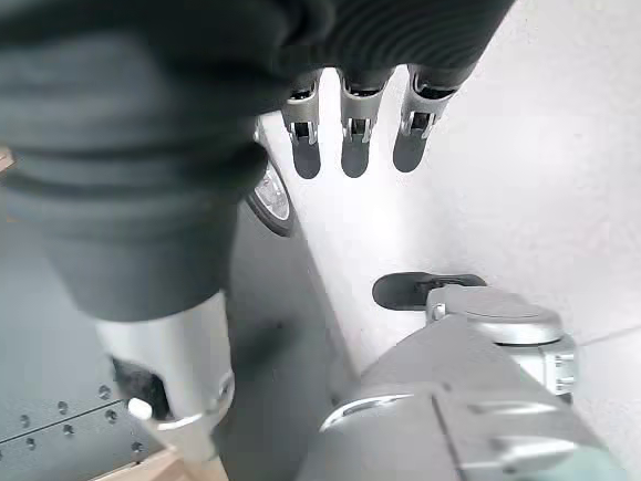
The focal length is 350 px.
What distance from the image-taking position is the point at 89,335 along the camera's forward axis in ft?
0.806

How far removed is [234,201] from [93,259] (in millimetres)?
26

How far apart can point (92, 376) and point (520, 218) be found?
2.008 ft

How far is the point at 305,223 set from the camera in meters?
0.693

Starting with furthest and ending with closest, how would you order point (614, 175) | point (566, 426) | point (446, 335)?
point (614, 175), point (446, 335), point (566, 426)

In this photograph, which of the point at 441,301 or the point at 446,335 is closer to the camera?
the point at 446,335

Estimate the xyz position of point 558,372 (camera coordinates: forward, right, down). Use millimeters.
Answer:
(245, 166, 92)

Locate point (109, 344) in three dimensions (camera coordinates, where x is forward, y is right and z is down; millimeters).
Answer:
(69, -43, 21)

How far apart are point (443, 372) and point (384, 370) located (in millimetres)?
27

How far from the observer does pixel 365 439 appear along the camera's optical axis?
4.91 inches

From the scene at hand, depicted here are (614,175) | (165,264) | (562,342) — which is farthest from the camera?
(614,175)

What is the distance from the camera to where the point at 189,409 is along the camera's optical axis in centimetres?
7.7

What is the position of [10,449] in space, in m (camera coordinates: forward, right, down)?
(0.253, -0.242, 0.163)

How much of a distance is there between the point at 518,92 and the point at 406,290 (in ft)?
1.213

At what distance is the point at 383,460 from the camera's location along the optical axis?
4.53 inches

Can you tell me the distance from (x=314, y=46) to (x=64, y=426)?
1.010 feet

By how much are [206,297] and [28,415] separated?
29.8 cm

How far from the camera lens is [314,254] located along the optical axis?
684 mm

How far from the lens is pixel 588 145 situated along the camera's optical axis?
1.840 ft

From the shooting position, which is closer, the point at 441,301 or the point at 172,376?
the point at 172,376

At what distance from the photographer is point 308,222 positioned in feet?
2.266

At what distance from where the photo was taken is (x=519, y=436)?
0.396 feet

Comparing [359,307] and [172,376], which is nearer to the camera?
[172,376]
